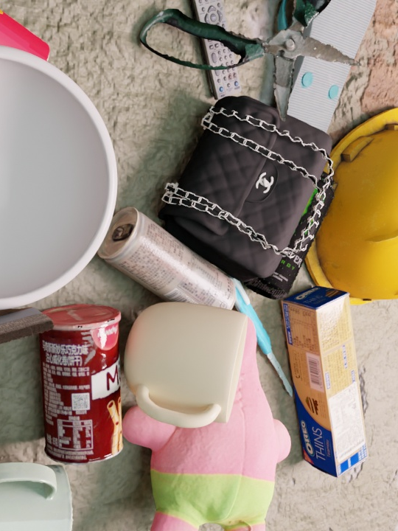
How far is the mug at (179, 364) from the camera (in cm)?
58.9
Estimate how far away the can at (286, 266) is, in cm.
69.6
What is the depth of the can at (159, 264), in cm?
62.3
